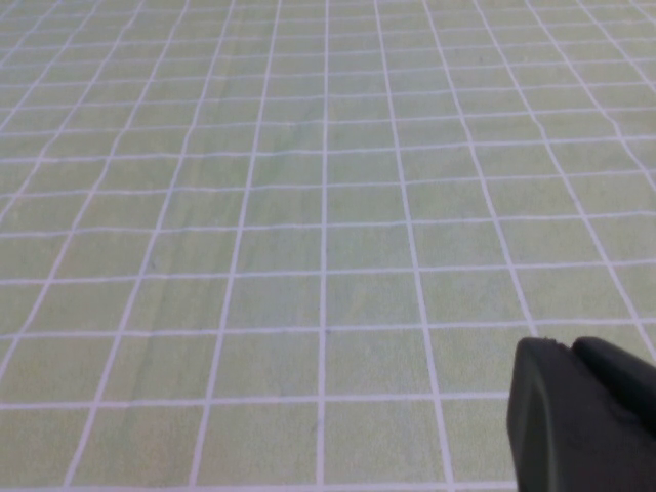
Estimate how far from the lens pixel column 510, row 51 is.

21.7 inches

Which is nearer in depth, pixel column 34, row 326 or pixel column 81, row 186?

Pixel column 34, row 326

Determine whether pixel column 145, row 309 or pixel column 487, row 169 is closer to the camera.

Pixel column 145, row 309

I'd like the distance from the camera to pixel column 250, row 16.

26.0 inches

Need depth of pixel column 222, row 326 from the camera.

12.4 inches

